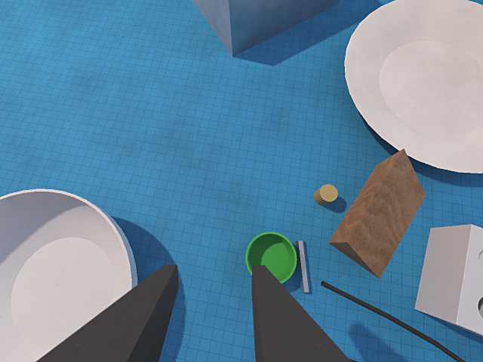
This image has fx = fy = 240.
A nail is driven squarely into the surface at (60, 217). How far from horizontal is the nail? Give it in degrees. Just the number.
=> 50
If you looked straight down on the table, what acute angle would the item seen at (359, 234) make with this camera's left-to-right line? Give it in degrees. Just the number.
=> 54
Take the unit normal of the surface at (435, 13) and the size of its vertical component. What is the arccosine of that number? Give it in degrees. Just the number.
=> 26
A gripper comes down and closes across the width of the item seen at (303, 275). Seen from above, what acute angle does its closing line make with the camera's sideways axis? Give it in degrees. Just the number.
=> 0
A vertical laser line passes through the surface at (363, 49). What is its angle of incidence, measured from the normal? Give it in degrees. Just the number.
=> 26
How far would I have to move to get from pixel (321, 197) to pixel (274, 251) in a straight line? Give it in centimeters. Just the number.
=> 6.7
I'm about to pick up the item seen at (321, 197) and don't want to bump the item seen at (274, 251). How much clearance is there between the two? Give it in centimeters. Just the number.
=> 4.9
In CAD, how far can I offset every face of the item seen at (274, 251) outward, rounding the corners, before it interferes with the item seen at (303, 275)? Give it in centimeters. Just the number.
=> 0.6
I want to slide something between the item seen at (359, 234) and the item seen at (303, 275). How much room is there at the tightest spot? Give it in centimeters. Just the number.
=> 2.4
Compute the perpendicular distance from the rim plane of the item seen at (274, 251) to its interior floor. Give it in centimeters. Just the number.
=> 1.9
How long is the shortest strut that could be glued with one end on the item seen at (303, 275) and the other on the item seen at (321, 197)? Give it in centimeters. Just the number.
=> 3.9
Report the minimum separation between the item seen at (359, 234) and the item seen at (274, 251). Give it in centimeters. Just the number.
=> 3.7
